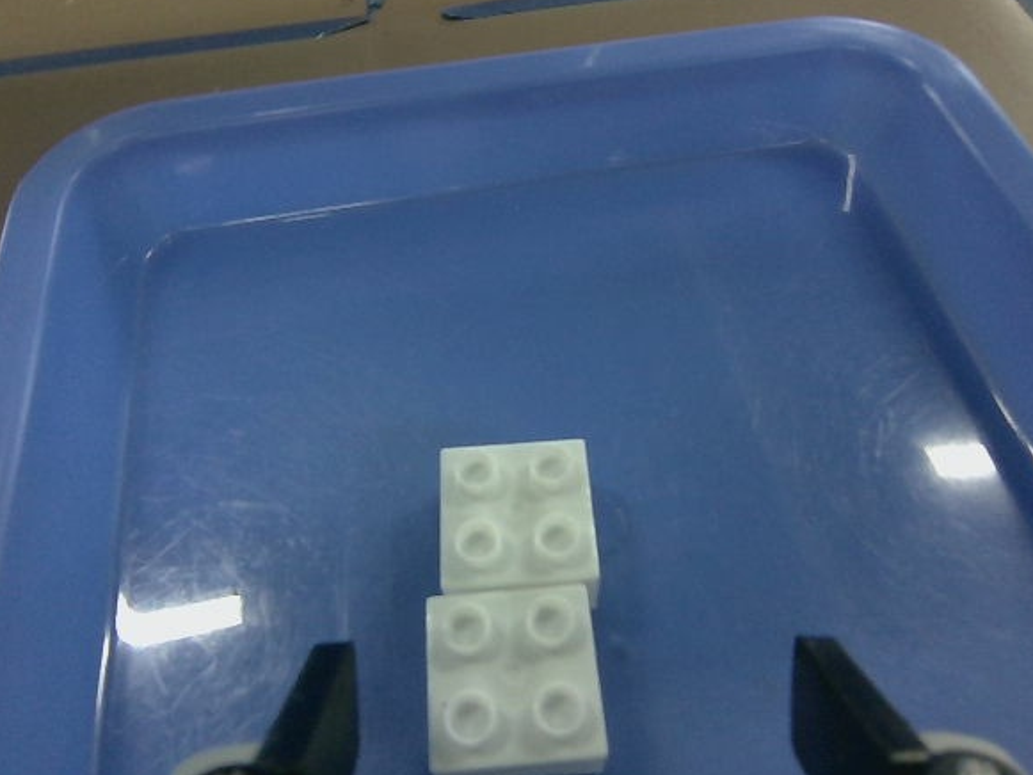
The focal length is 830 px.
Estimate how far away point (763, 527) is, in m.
0.192
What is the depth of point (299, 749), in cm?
11.4
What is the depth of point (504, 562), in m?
0.168
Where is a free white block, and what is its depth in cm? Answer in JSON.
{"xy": [516, 713], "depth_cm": 15.3}
